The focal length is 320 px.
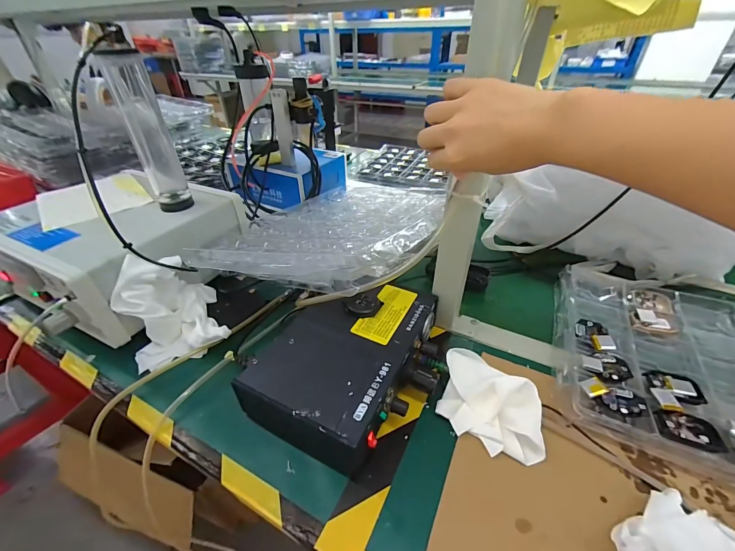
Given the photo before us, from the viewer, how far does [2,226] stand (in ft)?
1.548

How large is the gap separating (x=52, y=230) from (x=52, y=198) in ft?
0.478

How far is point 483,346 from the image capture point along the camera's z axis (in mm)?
452

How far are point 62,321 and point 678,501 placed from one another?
0.718m

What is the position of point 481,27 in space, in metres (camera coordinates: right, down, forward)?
(0.096, -0.210, 0.270)

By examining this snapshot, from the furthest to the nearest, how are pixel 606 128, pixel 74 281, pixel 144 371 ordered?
1. pixel 144 371
2. pixel 74 281
3. pixel 606 128

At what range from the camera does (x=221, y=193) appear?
0.572 meters

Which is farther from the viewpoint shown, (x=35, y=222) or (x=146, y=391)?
(x=35, y=222)

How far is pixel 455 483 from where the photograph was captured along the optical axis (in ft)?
1.032

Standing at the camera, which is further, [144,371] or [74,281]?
[144,371]

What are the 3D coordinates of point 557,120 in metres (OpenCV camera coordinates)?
(0.125, -0.102, 0.210)

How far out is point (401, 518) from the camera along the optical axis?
0.293 m

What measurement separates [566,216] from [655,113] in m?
0.473

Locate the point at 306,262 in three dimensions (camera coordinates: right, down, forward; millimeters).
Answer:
(-73, -15, 383)

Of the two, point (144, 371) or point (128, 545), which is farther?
point (128, 545)

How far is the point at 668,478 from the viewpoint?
314 millimetres

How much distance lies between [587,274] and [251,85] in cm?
76.9

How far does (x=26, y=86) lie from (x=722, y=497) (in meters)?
2.544

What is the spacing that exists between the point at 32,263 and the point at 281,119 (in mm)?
472

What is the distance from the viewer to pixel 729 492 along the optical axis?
0.995 ft

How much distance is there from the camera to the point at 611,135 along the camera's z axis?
18.9 cm

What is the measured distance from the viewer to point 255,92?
713 mm

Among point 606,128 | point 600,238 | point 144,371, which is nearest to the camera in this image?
point 606,128
